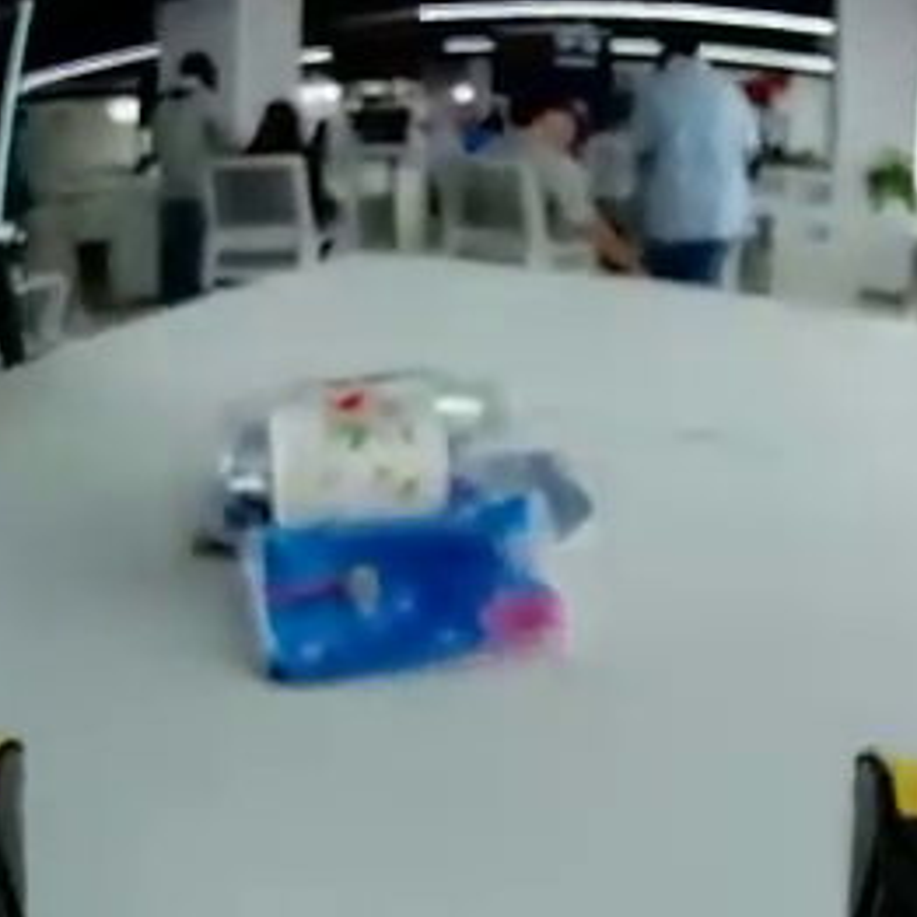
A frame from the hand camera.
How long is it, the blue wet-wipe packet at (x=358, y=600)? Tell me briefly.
12.8 centimeters.

